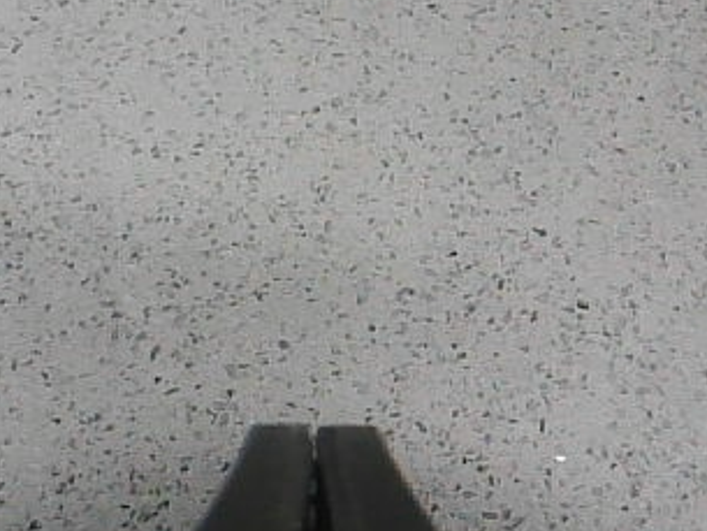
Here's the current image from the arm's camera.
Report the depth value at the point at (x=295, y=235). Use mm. 308 mm
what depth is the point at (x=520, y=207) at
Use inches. 13 in
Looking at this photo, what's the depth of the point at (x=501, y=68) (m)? 0.35 m
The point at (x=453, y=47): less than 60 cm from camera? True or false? true
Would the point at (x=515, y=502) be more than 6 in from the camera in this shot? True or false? true
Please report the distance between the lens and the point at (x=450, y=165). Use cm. 32 cm
